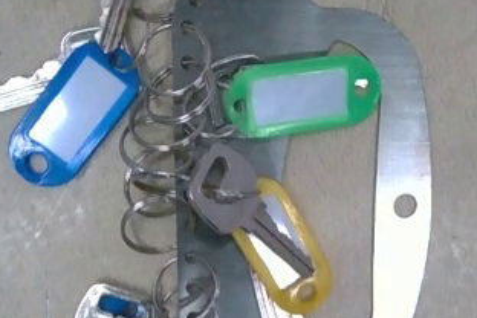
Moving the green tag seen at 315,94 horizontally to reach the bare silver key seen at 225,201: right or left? left
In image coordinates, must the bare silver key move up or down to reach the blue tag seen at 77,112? up
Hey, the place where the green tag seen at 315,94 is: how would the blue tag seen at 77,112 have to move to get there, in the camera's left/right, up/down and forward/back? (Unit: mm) right: 71mm, then up: 7mm, then forward: 8mm
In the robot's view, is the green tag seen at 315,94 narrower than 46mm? yes
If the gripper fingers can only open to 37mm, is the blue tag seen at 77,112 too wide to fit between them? no
